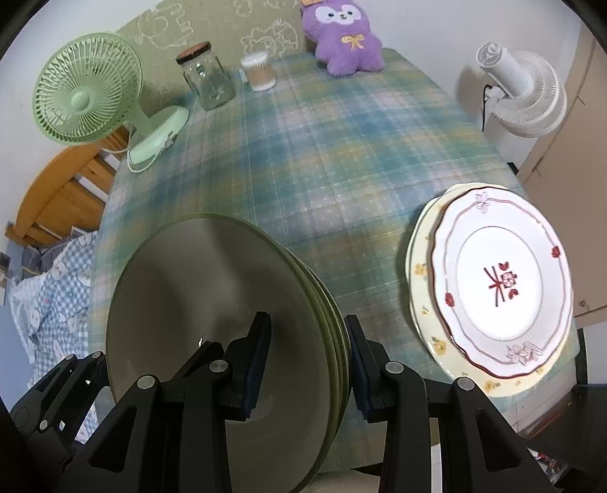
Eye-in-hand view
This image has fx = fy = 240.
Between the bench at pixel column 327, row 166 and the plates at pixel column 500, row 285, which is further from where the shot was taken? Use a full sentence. Between the bench at pixel column 327, row 166 and the plates at pixel column 500, row 285, the one that lies farther from the camera is the bench.
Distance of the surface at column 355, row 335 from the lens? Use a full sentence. The estimated depth of the surface at column 355, row 335 from the camera is 91 millimetres.
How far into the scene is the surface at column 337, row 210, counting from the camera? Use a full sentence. Relative to the camera, the surface at column 337, row 210 sits at a depth of 265 millimetres.
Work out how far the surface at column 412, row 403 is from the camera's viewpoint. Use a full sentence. The distance from the camera to the surface at column 412, row 403 comes out to 54 millimetres.
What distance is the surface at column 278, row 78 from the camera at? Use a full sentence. Seen from the camera, the surface at column 278, row 78 lies at a depth of 423 millimetres.
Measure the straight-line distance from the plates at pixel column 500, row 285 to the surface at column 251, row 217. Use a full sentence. From the plates at pixel column 500, row 285 to the surface at column 251, row 217 it is 281 millimetres.
